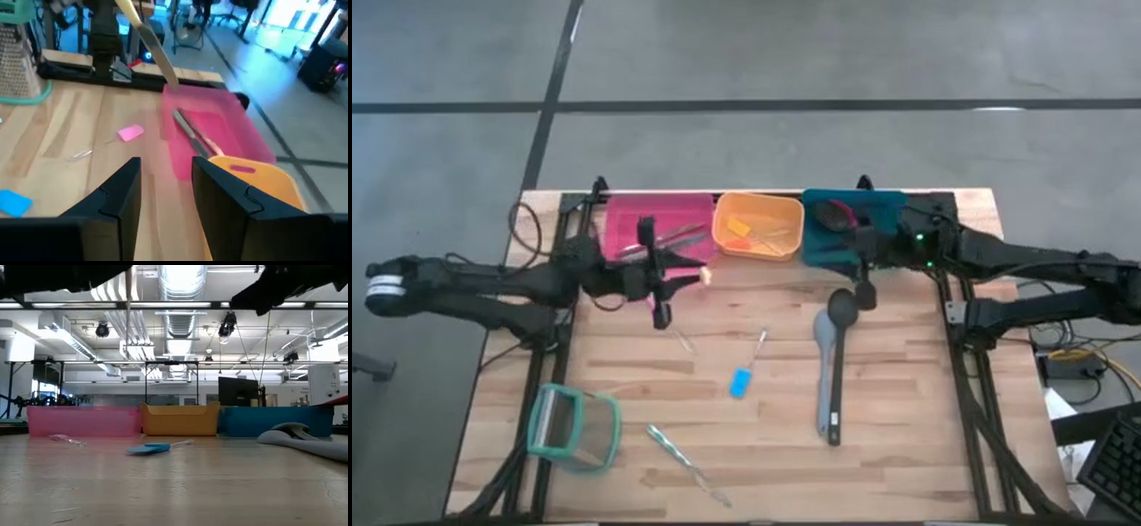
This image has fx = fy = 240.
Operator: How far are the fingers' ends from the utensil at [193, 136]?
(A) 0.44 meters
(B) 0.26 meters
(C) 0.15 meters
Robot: A
